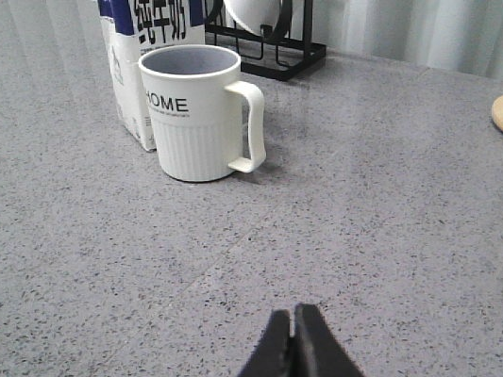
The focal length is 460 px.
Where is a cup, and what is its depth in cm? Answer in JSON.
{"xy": [196, 90], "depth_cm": 33.9}
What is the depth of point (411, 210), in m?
0.369
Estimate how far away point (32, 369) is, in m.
0.247
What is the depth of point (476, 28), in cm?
61.9
